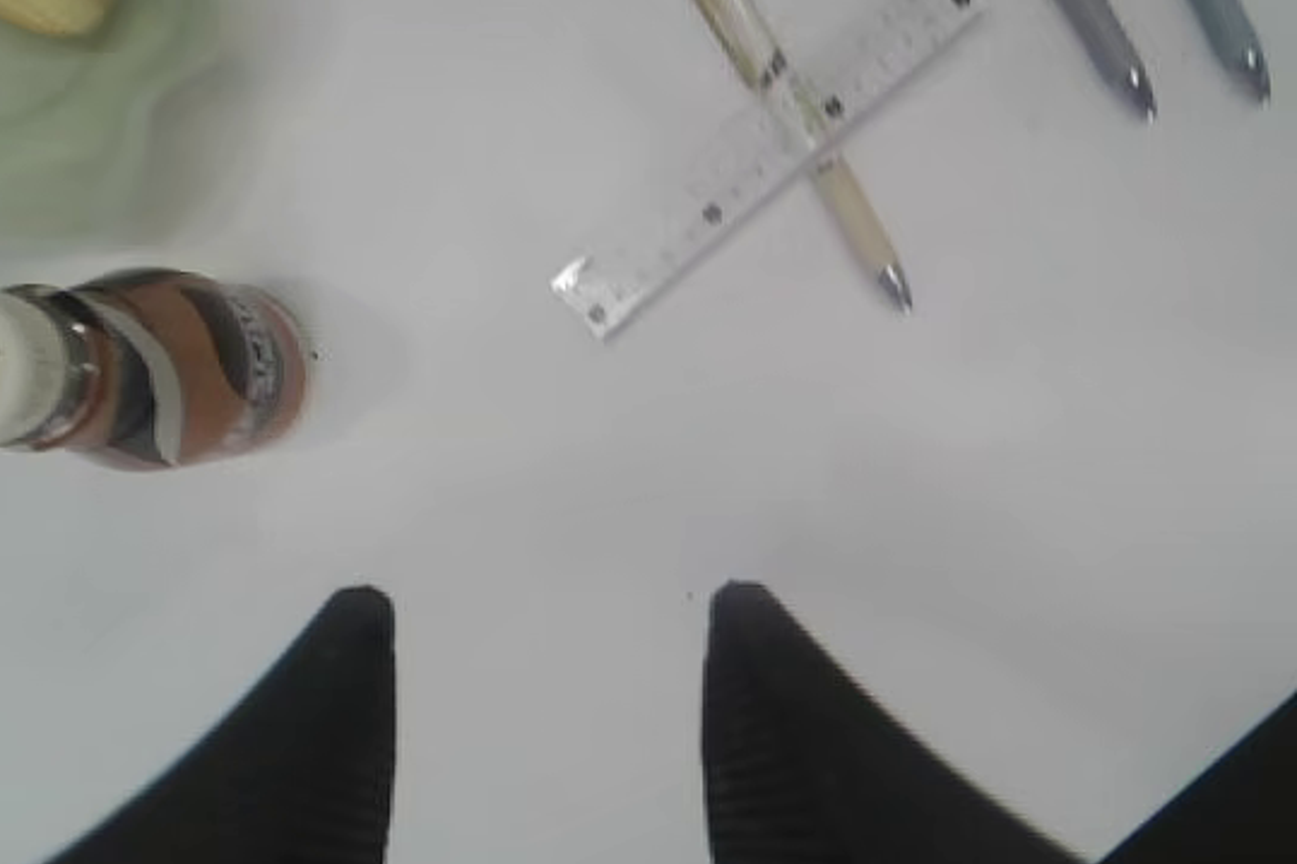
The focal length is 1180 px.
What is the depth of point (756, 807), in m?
0.098
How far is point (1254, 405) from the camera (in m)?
0.373
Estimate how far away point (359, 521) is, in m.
0.399
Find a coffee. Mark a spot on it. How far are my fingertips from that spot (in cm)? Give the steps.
Where the fingertips would meet: at (552, 670), depth ≈ 12.0 cm
Coffee: at (121, 364), depth ≈ 27.5 cm
Ahead = object depth − fingertip depth = 27.5 − 12.0 = 15.5 cm
Right of the fingertips ≈ -9.7 cm
Down from the fingertips ≈ -3.0 cm
Distance = √(ahead² + right² + down²) = √(15.5² + (-9.7)² + (-3.0)²) = 18.5 cm
